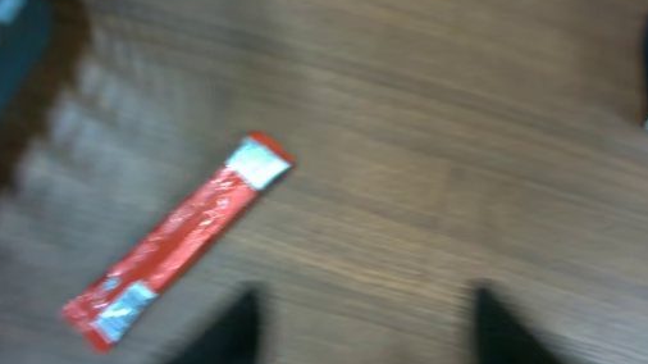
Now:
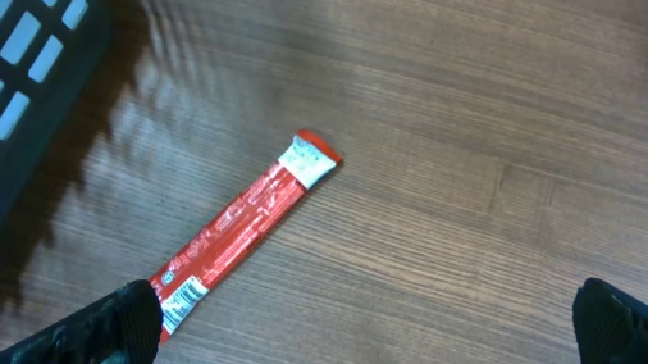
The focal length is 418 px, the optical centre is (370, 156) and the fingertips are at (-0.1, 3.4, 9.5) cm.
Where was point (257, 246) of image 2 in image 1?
[207, 249]
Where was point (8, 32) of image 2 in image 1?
out of view
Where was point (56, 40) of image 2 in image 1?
out of view
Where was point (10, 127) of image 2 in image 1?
out of view
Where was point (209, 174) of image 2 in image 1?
[157, 177]
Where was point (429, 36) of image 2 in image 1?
[382, 41]
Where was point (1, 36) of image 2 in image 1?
out of view
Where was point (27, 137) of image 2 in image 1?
out of view
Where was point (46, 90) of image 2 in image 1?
out of view
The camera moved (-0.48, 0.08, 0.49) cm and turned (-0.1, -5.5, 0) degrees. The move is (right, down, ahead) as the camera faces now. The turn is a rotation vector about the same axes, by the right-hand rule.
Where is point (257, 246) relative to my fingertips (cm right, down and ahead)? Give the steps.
Match in image 1: (207, 249)
Lens distortion: small
With the camera's turn undone = (207, 249) rotated by (0.1, 5.5, 0) degrees = (252, 245)
Shift in x = 252 - 257 = -5 px, too small to triangulate
Depth by eye ~ 26.1 cm
Right of the camera = (x - centre x) * depth / focal length = (257 - 370) * 26.1 / 418 = -7.1 cm
Down from the camera = (y - centre y) * depth / focal length = (246 - 156) * 26.1 / 418 = 5.6 cm
Offset = (right, down, depth) - fingertips = (-7.1, 5.6, 26.1) - (-0.1, 3.4, 9.5) = (-7.0, 2.2, 16.6) cm
Between the fingers? no
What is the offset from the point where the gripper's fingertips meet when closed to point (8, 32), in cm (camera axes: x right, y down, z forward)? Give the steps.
Match in image 1: out of view, so can't triangulate
Depth by eye ~ 20.0 cm
Right of the camera ~ -17.6 cm
Down from the camera ~ -6.0 cm
Offset = (right, down, depth) - fingertips = (-17.6, -6.0, 20.0) - (-0.1, 3.4, 9.5) = (-17.5, -9.4, 10.5) cm
Between the fingers? no
